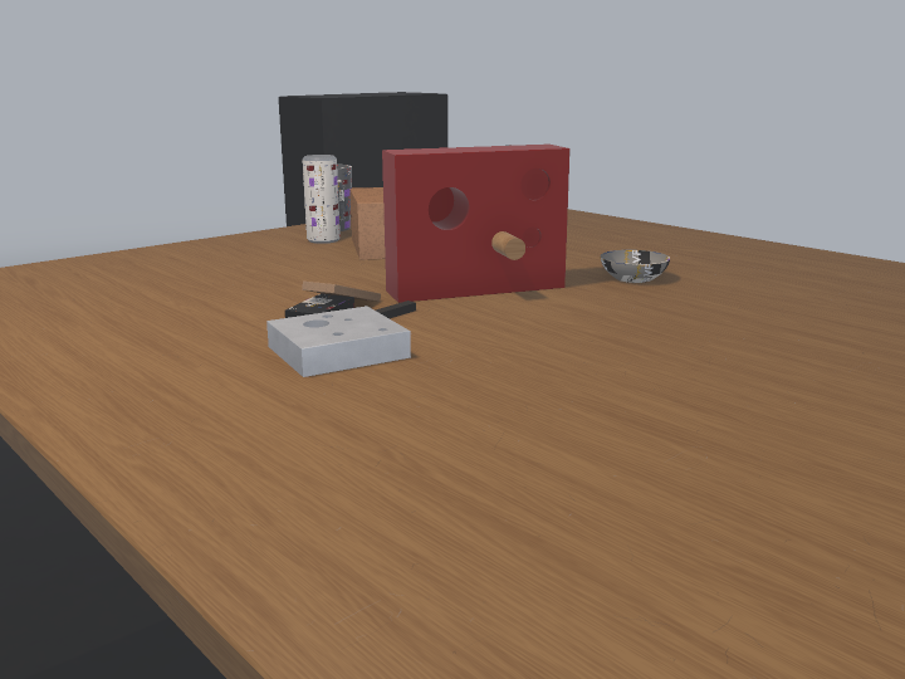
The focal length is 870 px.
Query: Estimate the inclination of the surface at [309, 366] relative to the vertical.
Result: 1°
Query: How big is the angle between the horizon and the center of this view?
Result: 18°
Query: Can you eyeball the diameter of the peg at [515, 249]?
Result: 1 inch
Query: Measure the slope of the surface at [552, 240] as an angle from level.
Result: 90°
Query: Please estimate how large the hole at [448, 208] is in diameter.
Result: 2 inches
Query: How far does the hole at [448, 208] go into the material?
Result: 2 inches
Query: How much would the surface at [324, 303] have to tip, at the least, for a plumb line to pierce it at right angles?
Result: 1°
